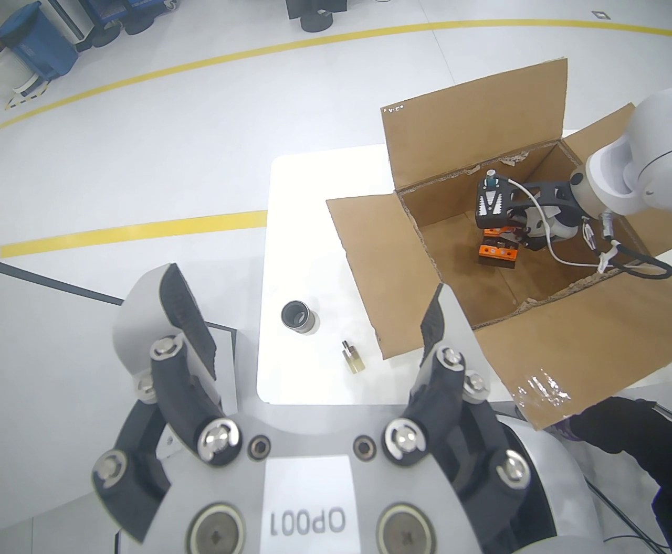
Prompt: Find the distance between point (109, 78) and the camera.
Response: 200 cm.

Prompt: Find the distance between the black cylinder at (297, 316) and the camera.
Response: 45 cm.

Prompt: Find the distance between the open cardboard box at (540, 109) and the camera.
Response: 33 cm.

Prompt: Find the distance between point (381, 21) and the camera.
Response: 179 cm.

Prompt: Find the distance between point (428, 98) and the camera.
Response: 33 cm.

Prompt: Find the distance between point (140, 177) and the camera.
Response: 152 cm.

